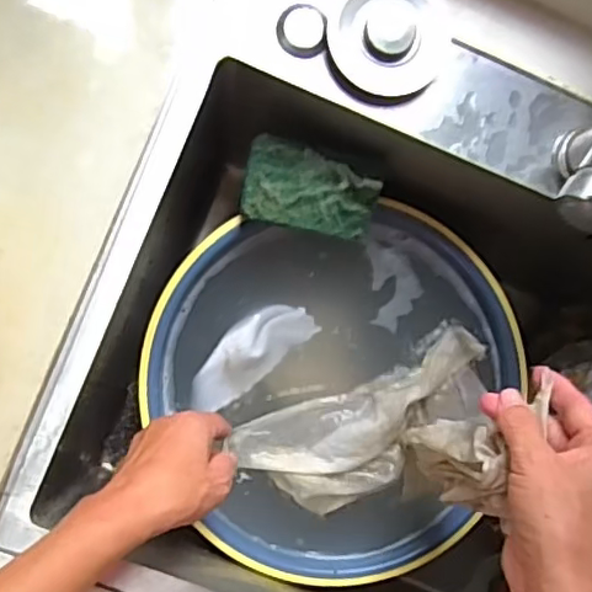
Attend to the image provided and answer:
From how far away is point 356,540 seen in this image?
60.1 cm

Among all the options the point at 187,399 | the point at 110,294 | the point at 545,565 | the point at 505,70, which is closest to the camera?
the point at 545,565

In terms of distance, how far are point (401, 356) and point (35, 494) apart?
1.054 ft

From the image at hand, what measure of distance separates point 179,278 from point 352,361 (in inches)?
6.56

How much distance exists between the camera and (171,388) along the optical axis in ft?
1.926

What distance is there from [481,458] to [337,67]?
11.21 inches

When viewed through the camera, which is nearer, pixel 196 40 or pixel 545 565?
pixel 545 565

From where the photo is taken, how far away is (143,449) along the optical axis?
45.5 cm

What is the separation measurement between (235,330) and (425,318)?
0.166 meters

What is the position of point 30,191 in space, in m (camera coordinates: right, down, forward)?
(-0.182, -0.071, 0.477)

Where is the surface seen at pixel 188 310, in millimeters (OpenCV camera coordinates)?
(-92, 14, 594)

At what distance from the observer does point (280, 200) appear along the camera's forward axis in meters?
0.565

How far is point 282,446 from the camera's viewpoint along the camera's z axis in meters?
0.595

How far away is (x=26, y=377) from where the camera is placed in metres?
0.462

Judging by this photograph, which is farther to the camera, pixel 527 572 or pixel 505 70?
pixel 505 70

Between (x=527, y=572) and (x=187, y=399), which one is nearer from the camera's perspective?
(x=527, y=572)

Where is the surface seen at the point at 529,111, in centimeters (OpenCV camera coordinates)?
(17.1, -13.4, 53.7)

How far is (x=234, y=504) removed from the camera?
58.7 cm

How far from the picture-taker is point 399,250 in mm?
633

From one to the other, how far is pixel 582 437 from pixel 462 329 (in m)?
0.219

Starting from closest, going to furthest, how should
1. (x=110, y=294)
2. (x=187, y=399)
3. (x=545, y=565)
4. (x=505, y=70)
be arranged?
1. (x=545, y=565)
2. (x=110, y=294)
3. (x=505, y=70)
4. (x=187, y=399)

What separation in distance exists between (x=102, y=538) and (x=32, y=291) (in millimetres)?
177

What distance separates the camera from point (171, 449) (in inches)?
17.71
